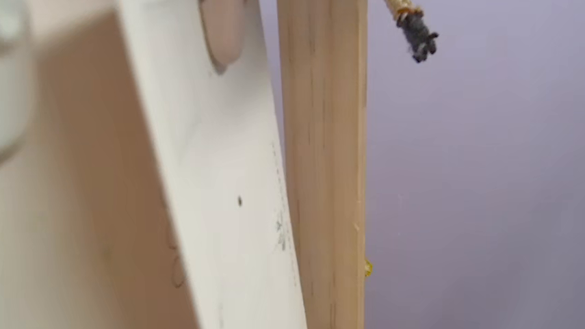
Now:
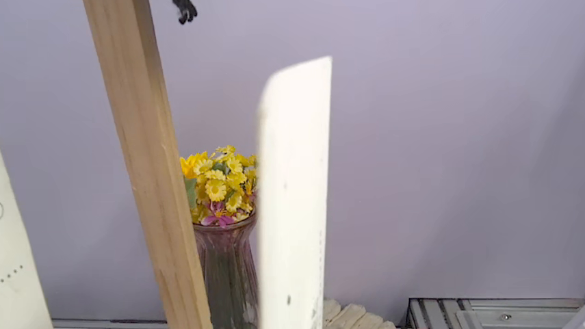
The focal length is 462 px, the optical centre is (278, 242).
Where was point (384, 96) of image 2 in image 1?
[478, 181]
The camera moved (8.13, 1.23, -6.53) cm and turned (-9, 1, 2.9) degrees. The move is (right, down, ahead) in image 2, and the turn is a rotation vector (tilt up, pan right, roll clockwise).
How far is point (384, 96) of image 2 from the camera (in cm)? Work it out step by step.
Same point in image 1: (478, 181)
Lens distortion: small, but non-square pixels can throw off triangulation
Depth: about 57.9 cm
